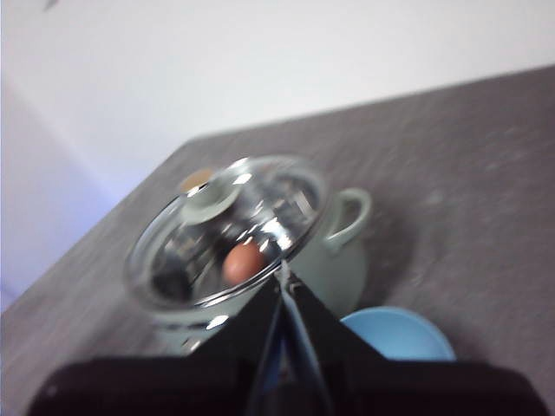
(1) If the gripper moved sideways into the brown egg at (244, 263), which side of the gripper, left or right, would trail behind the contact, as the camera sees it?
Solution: right
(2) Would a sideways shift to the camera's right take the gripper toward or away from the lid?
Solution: away from
